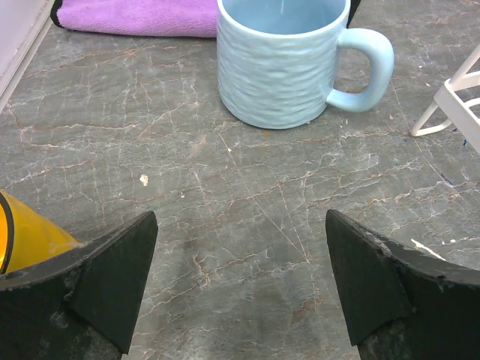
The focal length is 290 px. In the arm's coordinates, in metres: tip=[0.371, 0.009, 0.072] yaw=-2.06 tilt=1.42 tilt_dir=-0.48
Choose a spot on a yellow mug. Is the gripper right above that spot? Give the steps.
Yellow mug: at (31, 239)
Going straight down, the gripper lands at: (244, 251)
Offset right in the image ≈ -0.094 m
Offset up in the image ≈ -0.016 m (as if seen from straight overhead; perspective puts the point's pixel above the landing spot)
Image right, in the arm's axes = (cos(yaw), sin(yaw)) = (cos(-2.06), sin(-2.06)) = (-0.470, -0.883)
Image up, in the arm's axes = (-sin(yaw), cos(yaw)) = (0.883, -0.470)
Move = offset right × image right + offset up × image up = -0.094 × (-0.470, -0.883) + (-0.016) × (0.883, -0.470) = (0.030, 0.091) m
New position = tip + move = (0.371, 0.009) + (0.030, 0.091) = (0.401, 0.100) m
Length of the move = √(0.030² + 0.091²) = 0.096 m
Lined up (within 0.02 m)? 0.096 ≥ 0.02, so no
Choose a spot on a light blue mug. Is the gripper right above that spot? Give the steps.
Light blue mug: at (279, 46)
Going straight down, the gripper lands at: (244, 251)
Offset right in the image ≈ 0.025 m
Offset up in the image ≈ 0.103 m
Image right, in the arm's axes = (cos(yaw), sin(yaw)) = (cos(-2.06), sin(-2.06)) = (-0.470, -0.883)
Image up, in the arm's axes = (-sin(yaw), cos(yaw)) = (0.883, -0.470)
Move = offset right × image right + offset up × image up = 0.025 × (-0.470, -0.883) + 0.103 × (0.883, -0.470) = (0.079, -0.070) m
New position = tip + move = (0.371, 0.009) + (0.079, -0.070) = (0.450, -0.061) m
Length of the move = √(0.079² + (-0.070)²) = 0.106 m
Lined up (within 0.02 m)? 0.106 ≥ 0.02, so no
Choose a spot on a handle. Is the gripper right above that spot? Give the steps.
Handle: at (367, 41)
Going straight down, the gripper lands at: (244, 251)
Offset right in the image ≈ 0.083 m
Offset up in the image ≈ 0.112 m
Image right, in the arm's axes = (cos(yaw), sin(yaw)) = (cos(-2.06), sin(-2.06)) = (-0.470, -0.883)
Image up, in the arm's axes = (-sin(yaw), cos(yaw)) = (0.883, -0.470)
Move = offset right × image right + offset up × image up = 0.083 × (-0.470, -0.883) + 0.112 × (0.883, -0.470) = (0.060, -0.126) m
New position = tip + move = (0.371, 0.009) + (0.060, -0.126) = (0.431, -0.117) m
Length of the move = √(0.060² + (-0.126)²) = 0.140 m
Lined up (within 0.02 m)? 0.140 ≥ 0.02, so no
